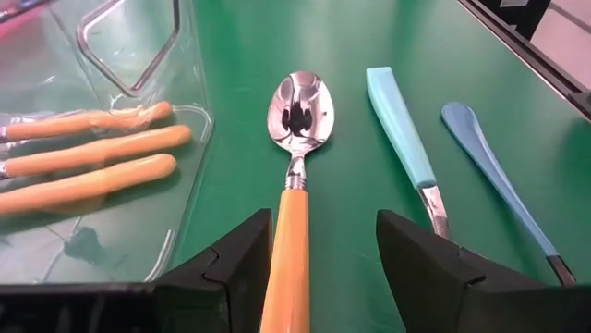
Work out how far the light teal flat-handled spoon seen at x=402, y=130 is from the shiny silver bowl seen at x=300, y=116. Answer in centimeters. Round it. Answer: 6
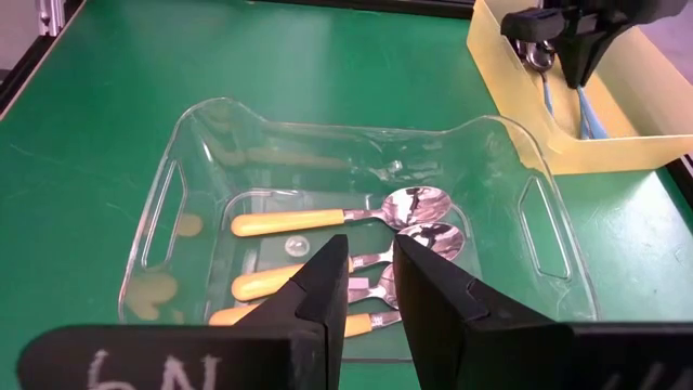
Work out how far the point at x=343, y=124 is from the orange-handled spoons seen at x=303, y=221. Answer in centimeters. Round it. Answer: 13
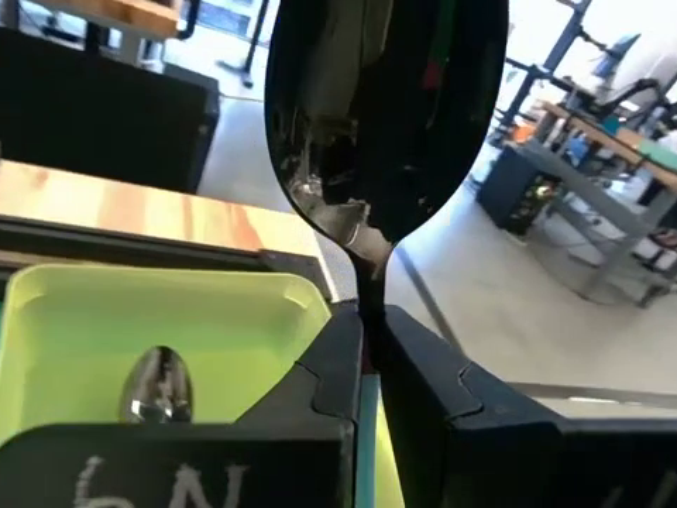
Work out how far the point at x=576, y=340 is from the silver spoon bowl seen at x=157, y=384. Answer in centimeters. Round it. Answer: 244
